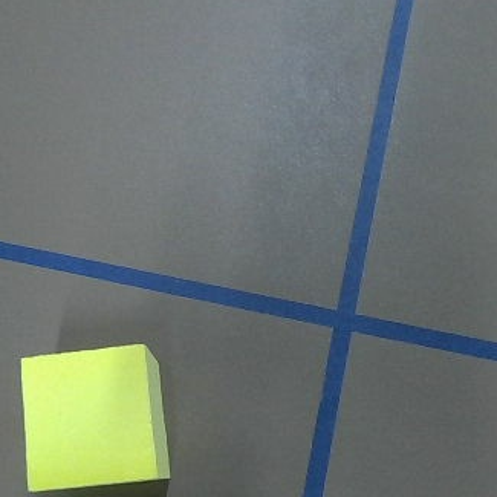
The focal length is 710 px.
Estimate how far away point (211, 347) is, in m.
0.390
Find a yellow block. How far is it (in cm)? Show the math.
Pixel: (94, 401)
Edge pixels: (86, 351), (99, 483)
Span in the image = sqrt((99 - 86)^2 + (483 - 351)^2) = 133 px
Physical span: about 6.1 cm
Distance from the camera = focal length * physical span / span in the image = 710 * 6.1 / 133 = 32.6 cm
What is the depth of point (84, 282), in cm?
40.5
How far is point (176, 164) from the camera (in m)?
0.418
